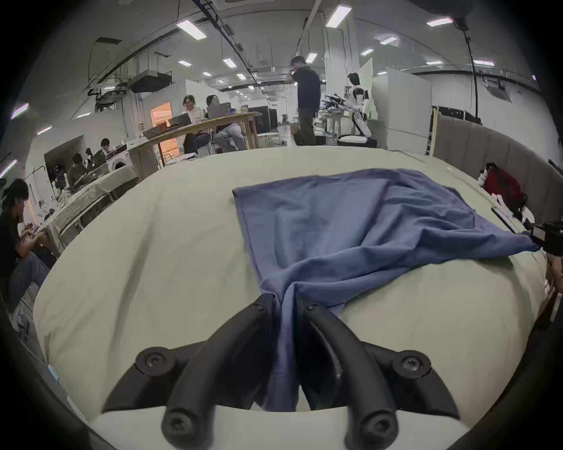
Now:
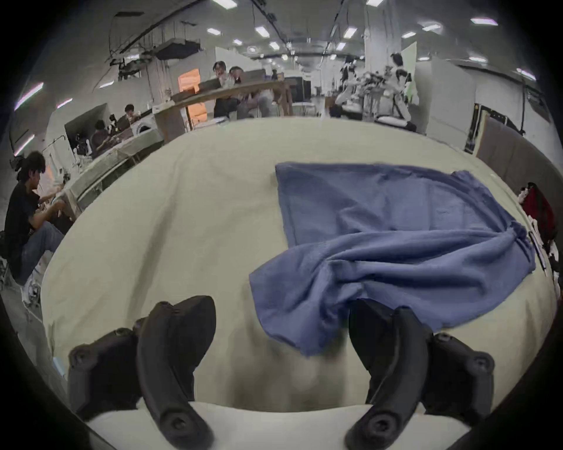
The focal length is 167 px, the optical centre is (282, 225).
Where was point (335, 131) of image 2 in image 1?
[293, 155]
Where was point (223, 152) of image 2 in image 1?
[192, 186]
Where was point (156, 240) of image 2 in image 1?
[139, 256]
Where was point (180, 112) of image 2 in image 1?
[153, 148]
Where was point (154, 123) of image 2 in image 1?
[129, 159]
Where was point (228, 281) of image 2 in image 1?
[193, 275]
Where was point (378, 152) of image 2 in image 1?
[325, 169]
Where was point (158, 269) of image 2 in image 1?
[142, 275]
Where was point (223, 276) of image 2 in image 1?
[189, 272]
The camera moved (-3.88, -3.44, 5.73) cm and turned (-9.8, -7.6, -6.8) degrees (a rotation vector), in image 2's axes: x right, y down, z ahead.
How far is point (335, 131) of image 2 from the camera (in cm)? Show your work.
Same point in image 1: (293, 155)
Lens distortion: too large to triangulate
Estimated depth: about 50.3 cm
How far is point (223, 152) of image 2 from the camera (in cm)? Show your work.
Same point in image 1: (192, 186)
Lens distortion: too large to triangulate
Estimated depth: about 39.8 cm
